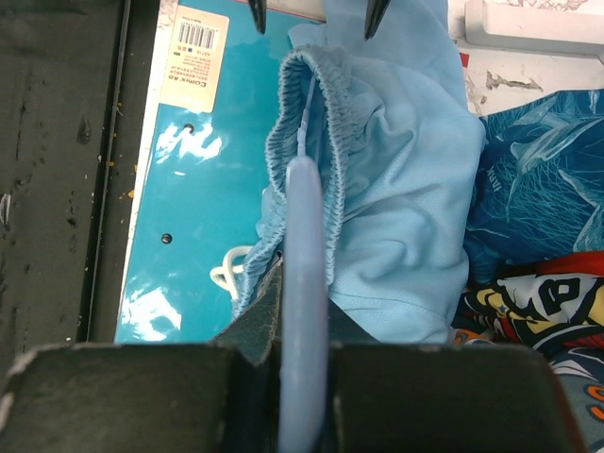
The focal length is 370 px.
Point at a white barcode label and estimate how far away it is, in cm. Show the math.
Pixel: (195, 35)
Endpoints: (179, 31), (215, 40)
Size in the image = √((215 − 179)² + (40 − 31)²) = 37 px
Physical size ≈ 2.8 cm
Distance = focal length × physical size / size in the image = 370 × 2.8 / 37 = 28.0 cm
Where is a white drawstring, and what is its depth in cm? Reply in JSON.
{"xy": [223, 274], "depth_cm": 27.9}
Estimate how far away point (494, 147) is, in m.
0.261
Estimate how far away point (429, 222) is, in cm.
24.7
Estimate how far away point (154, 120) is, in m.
0.287
